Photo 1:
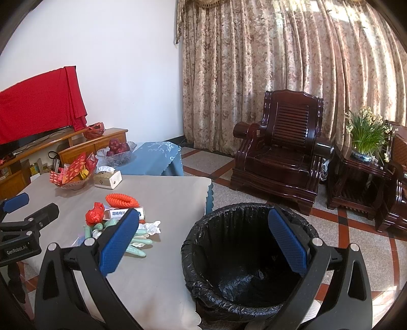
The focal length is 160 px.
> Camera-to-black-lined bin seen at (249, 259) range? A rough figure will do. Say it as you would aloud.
forty-five centimetres
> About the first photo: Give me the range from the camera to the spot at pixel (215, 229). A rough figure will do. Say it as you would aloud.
forty-one centimetres
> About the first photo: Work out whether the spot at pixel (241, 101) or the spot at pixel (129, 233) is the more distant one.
the spot at pixel (241, 101)
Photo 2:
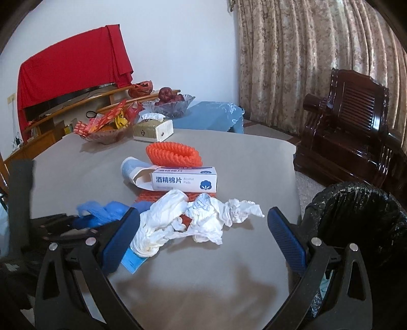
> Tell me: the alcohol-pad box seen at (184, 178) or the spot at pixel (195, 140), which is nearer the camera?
the alcohol-pad box seen at (184, 178)
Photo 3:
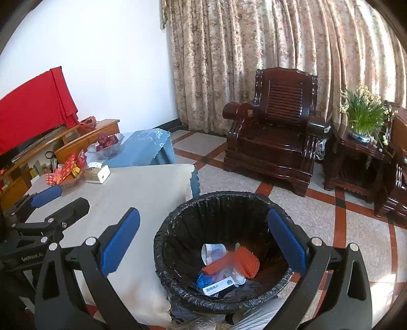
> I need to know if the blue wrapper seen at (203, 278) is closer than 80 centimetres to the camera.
yes
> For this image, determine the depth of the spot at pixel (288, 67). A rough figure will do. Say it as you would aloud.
one hundred twenty-five centimetres
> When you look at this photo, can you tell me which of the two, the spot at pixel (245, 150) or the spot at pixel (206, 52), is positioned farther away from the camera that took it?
the spot at pixel (206, 52)
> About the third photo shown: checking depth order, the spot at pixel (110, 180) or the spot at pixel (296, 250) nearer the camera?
the spot at pixel (296, 250)
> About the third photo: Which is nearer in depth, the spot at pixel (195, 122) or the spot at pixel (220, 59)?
the spot at pixel (220, 59)
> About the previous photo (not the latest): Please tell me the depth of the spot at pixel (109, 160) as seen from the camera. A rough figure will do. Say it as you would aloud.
thirty-nine centimetres
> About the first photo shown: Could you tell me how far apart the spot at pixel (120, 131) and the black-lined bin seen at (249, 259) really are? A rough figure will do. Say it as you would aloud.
one hundred sixty-three centimetres
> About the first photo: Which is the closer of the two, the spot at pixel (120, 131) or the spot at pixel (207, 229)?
the spot at pixel (207, 229)
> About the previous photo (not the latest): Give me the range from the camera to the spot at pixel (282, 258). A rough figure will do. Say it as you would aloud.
fifteen centimetres
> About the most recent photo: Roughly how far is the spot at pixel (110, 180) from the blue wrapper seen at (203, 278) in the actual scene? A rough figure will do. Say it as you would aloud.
fifty-five centimetres
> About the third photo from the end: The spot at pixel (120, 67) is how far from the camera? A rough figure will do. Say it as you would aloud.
one hundred fifty-five centimetres
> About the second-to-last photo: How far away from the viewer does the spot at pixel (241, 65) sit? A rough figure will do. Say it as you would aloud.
two hundred four centimetres
